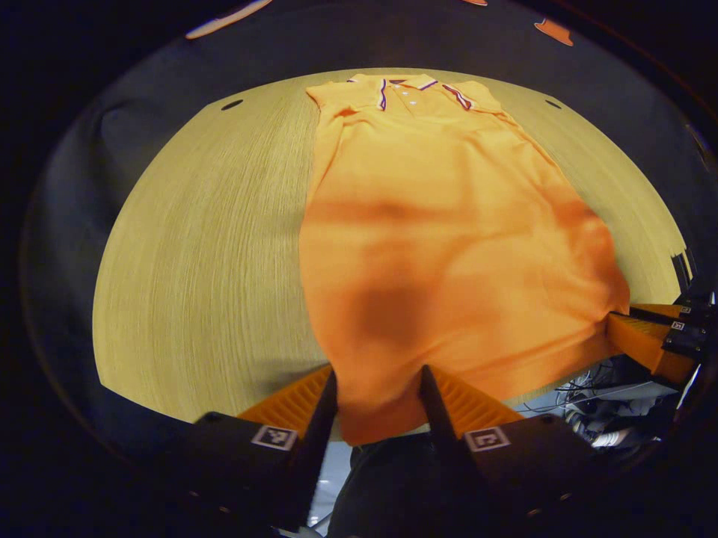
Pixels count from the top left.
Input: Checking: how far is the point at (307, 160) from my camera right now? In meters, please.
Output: 0.220 meters
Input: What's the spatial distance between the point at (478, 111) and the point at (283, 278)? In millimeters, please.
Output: 376 millimeters
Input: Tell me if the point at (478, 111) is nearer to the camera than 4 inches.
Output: nope
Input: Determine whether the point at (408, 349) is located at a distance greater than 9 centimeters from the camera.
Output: yep
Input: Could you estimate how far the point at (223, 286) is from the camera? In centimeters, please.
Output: 17.1 centimeters
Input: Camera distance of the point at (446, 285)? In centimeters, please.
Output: 15.6 centimeters
